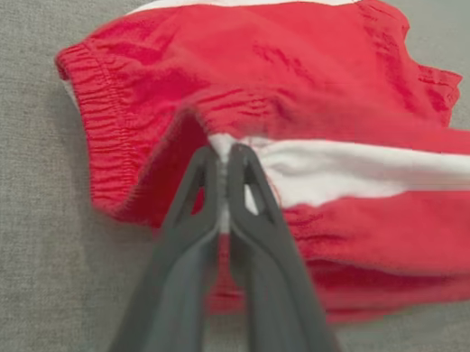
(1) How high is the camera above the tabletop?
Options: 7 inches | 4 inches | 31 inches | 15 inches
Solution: 7 inches
